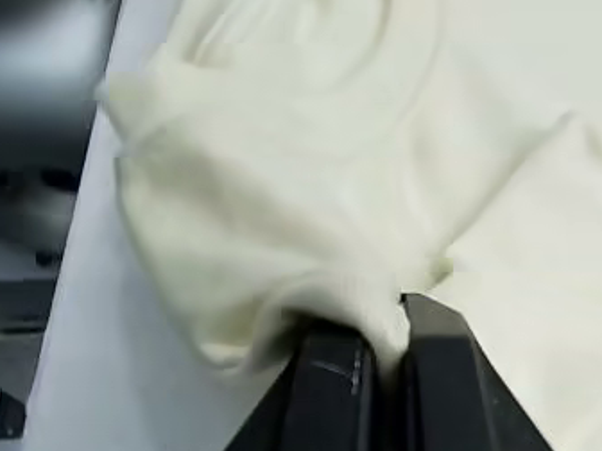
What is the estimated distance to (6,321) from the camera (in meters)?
0.32

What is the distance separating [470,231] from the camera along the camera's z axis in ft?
0.46

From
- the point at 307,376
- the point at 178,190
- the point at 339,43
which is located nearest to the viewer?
the point at 307,376

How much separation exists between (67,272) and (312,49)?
10.7cm

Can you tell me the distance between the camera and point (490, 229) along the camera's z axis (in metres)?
0.14

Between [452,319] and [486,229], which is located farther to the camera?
[486,229]

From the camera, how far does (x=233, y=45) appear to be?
18.4cm

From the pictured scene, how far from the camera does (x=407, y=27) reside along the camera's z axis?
0.19 meters

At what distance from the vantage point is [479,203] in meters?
0.15

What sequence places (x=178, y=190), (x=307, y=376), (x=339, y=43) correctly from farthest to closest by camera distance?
(x=339, y=43) → (x=178, y=190) → (x=307, y=376)

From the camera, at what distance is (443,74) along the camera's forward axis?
0.18 meters

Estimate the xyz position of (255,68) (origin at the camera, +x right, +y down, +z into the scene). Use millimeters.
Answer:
(-13, -48, 178)

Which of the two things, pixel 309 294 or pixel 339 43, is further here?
pixel 339 43

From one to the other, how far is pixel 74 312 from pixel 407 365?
12.9 centimetres

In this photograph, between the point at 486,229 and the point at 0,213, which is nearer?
the point at 486,229

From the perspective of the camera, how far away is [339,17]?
194 mm

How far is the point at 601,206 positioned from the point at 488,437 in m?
0.12

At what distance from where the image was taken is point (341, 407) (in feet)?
0.21

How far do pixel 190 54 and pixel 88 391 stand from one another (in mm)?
104

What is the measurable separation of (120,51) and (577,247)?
16.9cm

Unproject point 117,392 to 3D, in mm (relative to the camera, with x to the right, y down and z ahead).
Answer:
(-47, 44, 150)

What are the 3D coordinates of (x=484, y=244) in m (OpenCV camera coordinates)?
(0.049, 0.005, 0.139)
